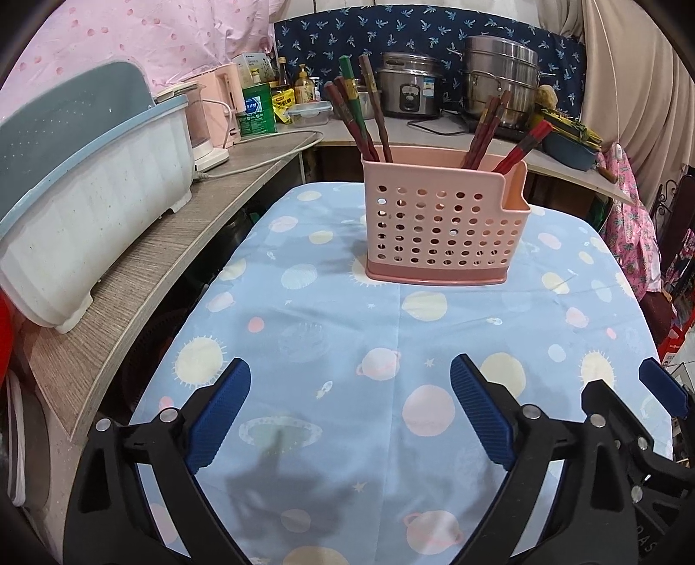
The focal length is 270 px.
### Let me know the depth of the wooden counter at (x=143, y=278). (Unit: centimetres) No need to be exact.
Depth: 26 centimetres.

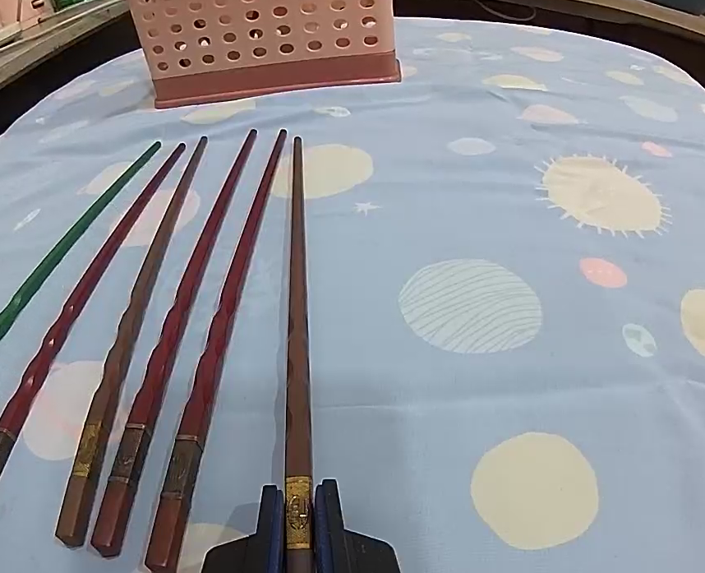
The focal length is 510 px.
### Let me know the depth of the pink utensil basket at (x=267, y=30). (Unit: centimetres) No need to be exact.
Depth: 32 centimetres.

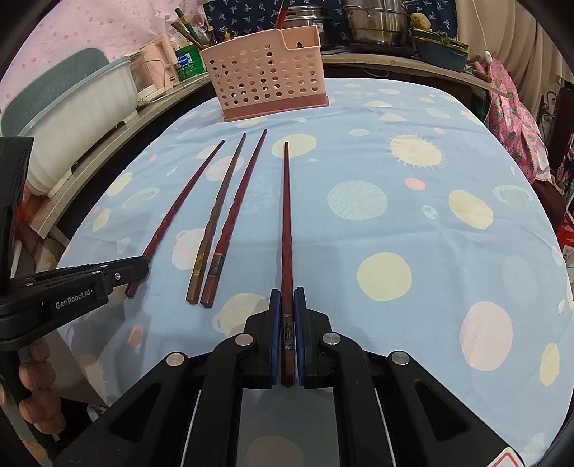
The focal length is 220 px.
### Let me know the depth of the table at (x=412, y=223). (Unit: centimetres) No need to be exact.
Depth: 15 centimetres.

